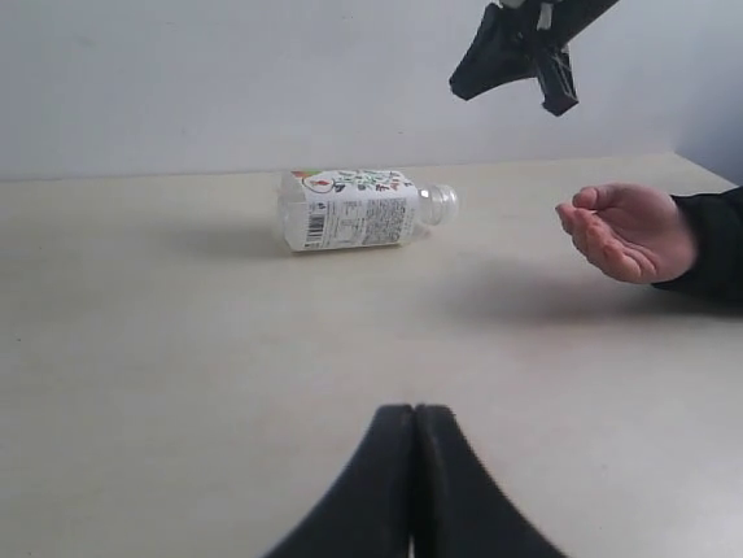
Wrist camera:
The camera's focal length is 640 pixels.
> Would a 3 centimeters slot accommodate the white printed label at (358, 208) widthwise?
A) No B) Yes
A
